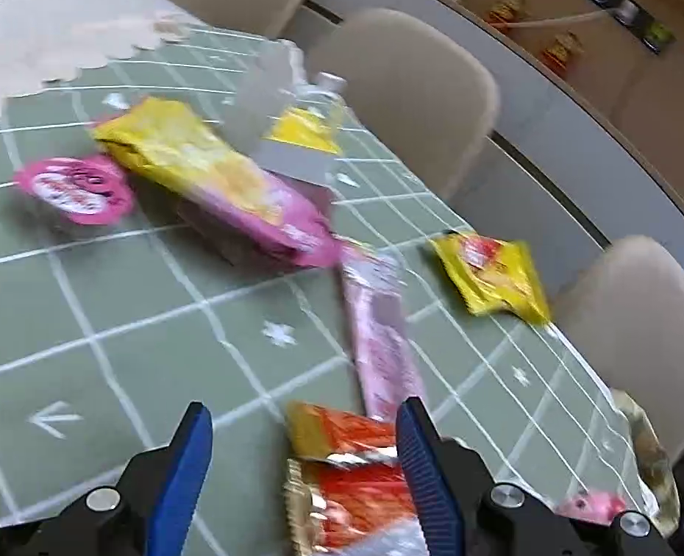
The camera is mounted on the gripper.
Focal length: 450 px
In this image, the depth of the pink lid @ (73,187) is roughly 16.1cm.
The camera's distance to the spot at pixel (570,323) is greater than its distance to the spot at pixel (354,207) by 15.2cm.
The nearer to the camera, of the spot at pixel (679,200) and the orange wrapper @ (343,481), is the orange wrapper @ (343,481).
